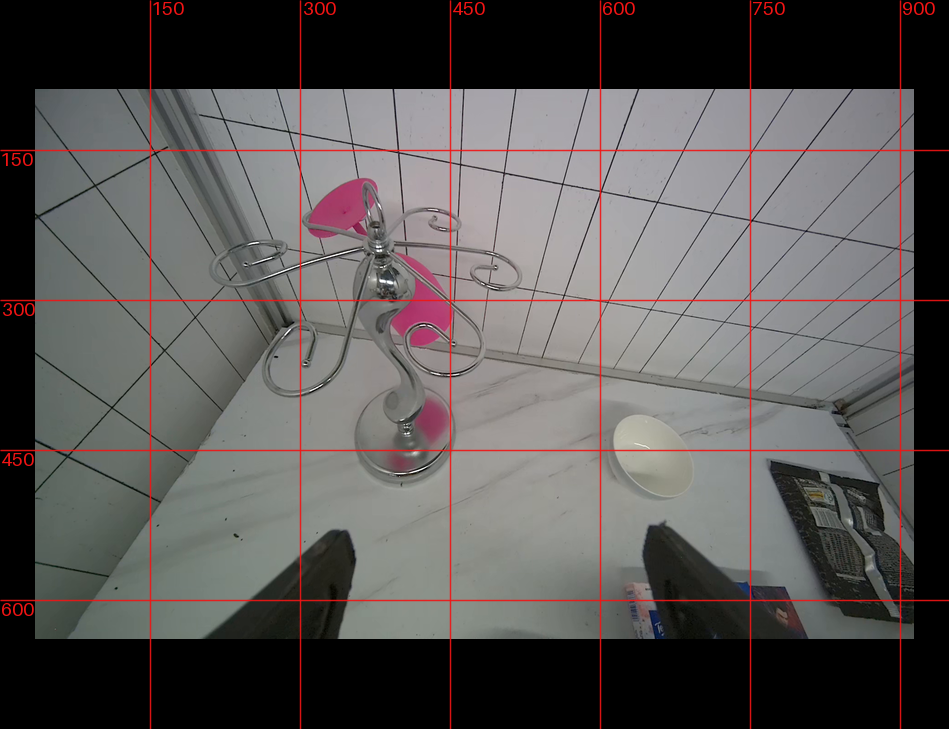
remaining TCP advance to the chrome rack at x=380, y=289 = 19.6cm.
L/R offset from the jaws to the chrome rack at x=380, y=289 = 9.0cm left.
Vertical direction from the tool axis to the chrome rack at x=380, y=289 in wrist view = Up.
